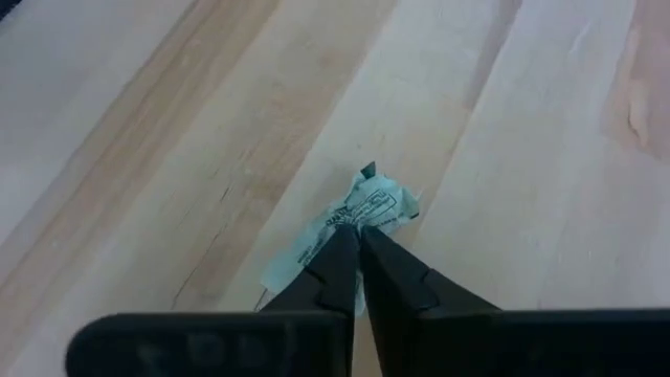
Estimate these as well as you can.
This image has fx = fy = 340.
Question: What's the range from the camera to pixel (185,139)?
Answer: From the viewpoint of this photo, pixel (185,139) is 11 cm away.

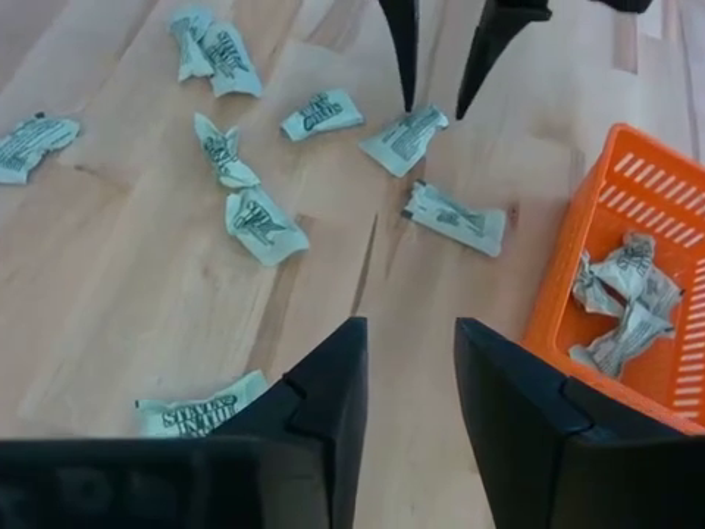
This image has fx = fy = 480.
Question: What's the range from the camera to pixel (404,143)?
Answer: From the viewpoint of this photo, pixel (404,143) is 30 cm away.

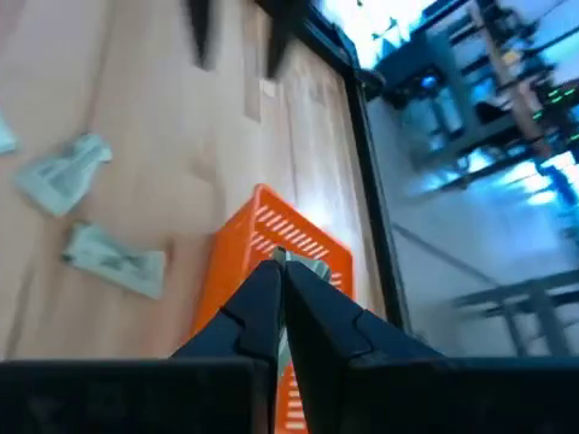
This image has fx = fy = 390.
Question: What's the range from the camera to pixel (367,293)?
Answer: From the viewpoint of this photo, pixel (367,293) is 44 cm away.

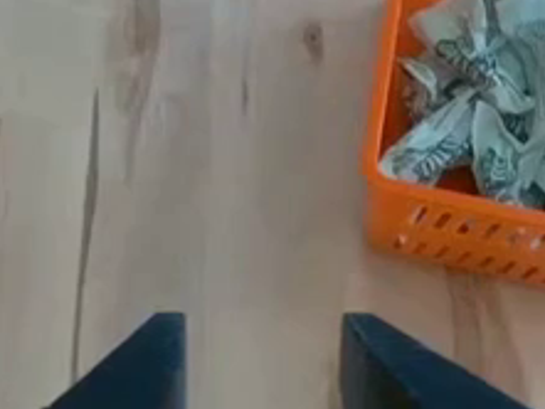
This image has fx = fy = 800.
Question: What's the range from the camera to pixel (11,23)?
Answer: From the viewpoint of this photo, pixel (11,23) is 31 cm away.

